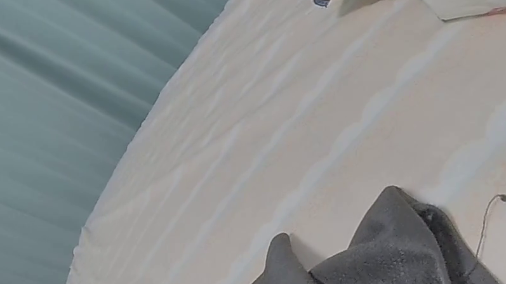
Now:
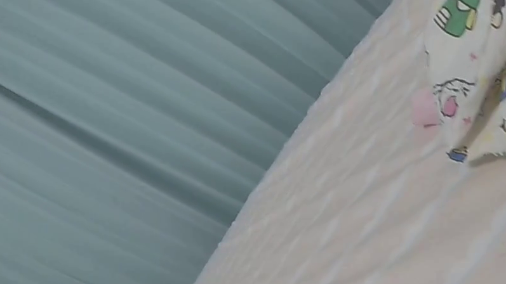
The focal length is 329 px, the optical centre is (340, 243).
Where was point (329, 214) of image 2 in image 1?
[218, 86]
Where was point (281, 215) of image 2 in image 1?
[181, 101]
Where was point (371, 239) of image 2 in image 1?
[246, 95]
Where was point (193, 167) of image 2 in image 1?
[105, 67]
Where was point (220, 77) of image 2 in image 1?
out of view
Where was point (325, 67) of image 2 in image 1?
out of view
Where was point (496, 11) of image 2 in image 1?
out of view
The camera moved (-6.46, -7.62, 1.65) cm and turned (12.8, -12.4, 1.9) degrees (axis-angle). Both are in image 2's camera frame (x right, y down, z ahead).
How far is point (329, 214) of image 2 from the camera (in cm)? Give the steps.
Match in image 1: (218, 86)
Lens distortion: too large to triangulate
Depth ≈ 49.3 cm
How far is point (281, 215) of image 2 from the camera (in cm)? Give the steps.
Match in image 1: (181, 101)
Lens distortion: too large to triangulate
Depth ≈ 69.1 cm
